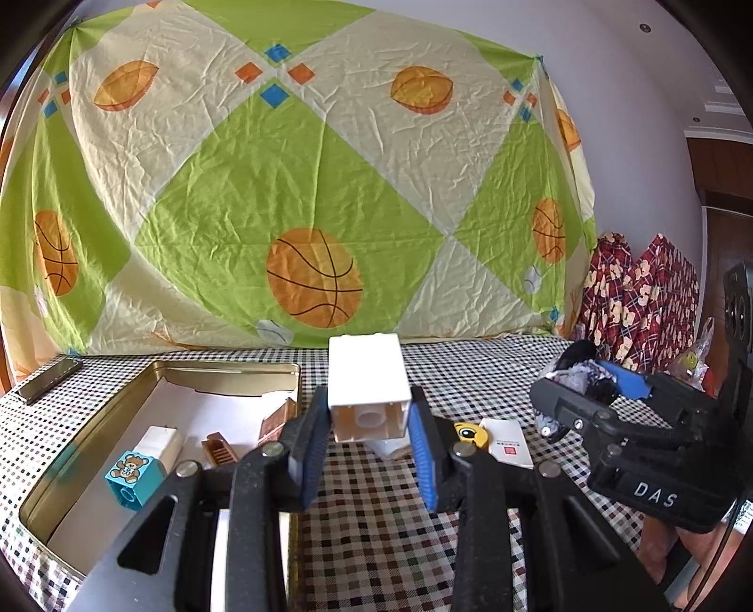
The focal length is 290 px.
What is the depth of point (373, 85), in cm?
38.0
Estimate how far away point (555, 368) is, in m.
0.146
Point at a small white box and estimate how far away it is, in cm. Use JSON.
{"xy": [367, 385], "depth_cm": 10.9}
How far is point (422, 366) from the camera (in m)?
0.453
